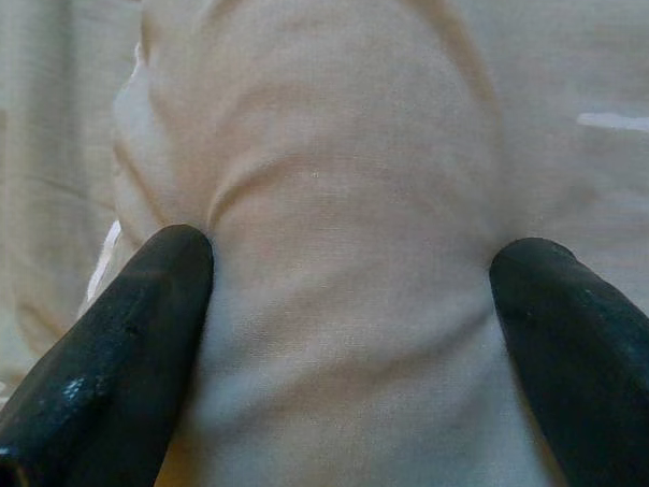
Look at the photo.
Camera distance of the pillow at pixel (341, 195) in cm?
8.3 cm.
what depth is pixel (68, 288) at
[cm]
15.1 cm.
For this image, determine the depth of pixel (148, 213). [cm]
10.9 cm.
